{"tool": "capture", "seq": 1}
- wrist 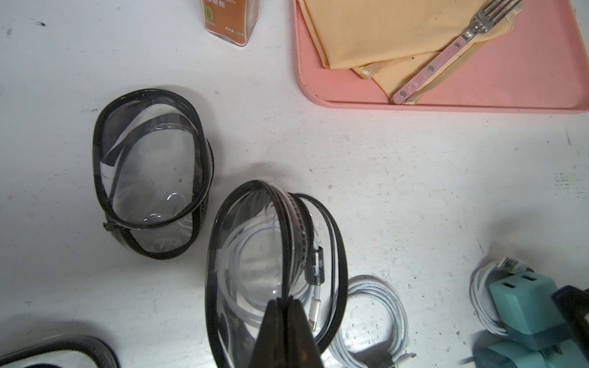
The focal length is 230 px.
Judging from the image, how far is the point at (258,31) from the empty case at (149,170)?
About 6.5 in
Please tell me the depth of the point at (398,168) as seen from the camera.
About 9.3 in
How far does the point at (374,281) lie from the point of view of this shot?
About 8.3 in
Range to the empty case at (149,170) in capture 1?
About 7.2 in
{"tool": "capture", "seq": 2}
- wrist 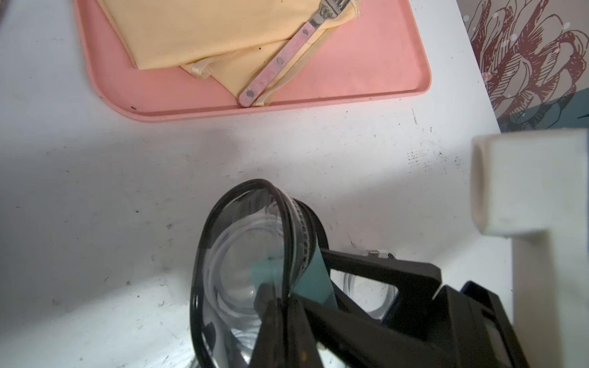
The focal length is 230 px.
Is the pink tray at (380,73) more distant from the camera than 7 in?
Yes
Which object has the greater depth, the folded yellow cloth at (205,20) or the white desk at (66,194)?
The folded yellow cloth
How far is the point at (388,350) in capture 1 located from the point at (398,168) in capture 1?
About 6.1 in
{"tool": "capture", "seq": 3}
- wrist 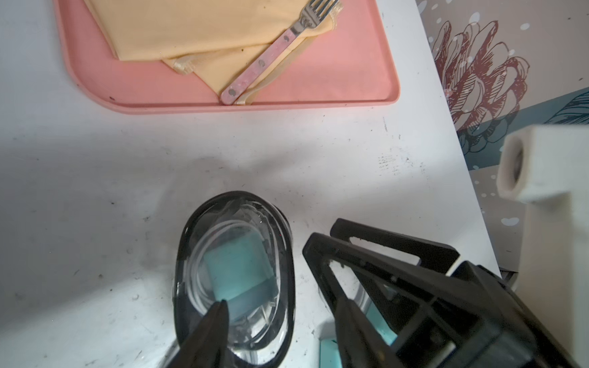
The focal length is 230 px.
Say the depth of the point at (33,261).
About 4.9 in
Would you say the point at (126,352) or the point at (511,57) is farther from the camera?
The point at (511,57)
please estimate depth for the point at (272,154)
About 8.8 in
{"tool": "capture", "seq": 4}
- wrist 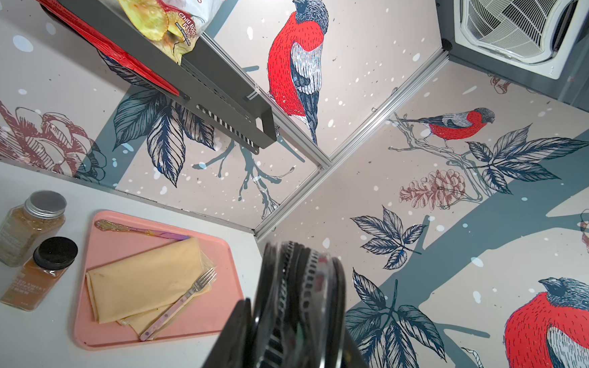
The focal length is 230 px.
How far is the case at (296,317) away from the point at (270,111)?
About 22.0 in
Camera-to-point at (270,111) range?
About 22.9 in
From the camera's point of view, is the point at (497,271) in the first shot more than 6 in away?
Yes
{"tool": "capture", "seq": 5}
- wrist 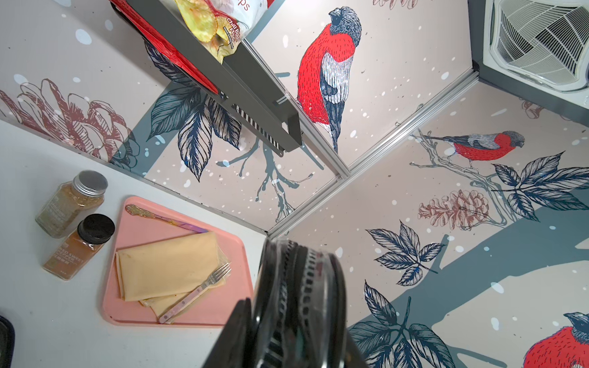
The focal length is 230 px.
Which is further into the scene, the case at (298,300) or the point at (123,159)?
The point at (123,159)
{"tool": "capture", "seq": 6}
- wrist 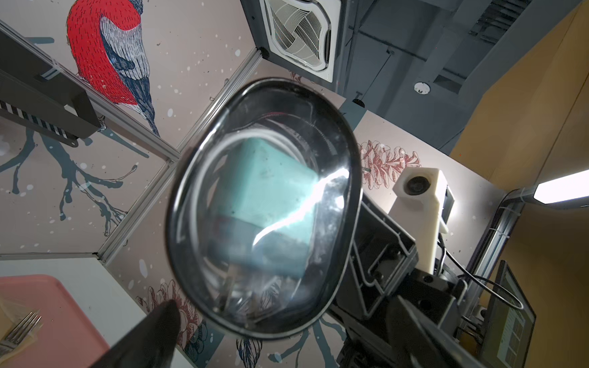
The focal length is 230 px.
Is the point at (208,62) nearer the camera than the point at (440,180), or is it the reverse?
The point at (440,180)
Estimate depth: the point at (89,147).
About 23.1 in
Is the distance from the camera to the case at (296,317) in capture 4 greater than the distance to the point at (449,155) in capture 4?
No
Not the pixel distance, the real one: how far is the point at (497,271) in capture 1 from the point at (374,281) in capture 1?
About 4.8 in
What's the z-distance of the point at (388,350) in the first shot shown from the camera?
About 7.9 in
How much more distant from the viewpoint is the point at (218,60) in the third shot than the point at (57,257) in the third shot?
About 2.8 in
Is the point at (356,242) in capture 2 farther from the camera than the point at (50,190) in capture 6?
No
